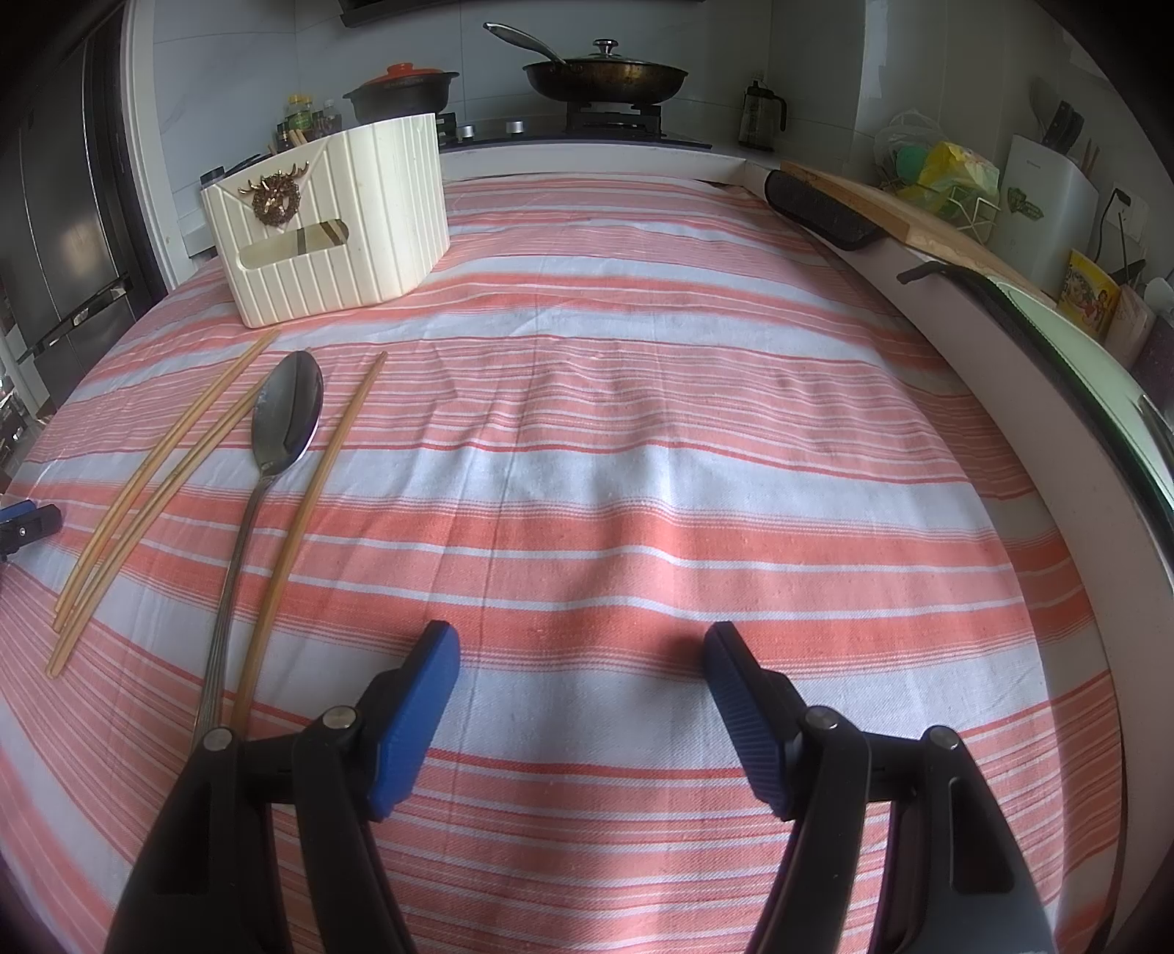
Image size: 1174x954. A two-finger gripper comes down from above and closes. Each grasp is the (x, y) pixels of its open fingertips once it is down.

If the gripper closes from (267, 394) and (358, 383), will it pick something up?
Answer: Yes

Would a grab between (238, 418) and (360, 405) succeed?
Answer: Yes

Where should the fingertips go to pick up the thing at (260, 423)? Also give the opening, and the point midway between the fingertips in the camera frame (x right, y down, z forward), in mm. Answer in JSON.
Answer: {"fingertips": [[248, 420], [343, 407]], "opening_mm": 59, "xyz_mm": [-133, -43, 175]}

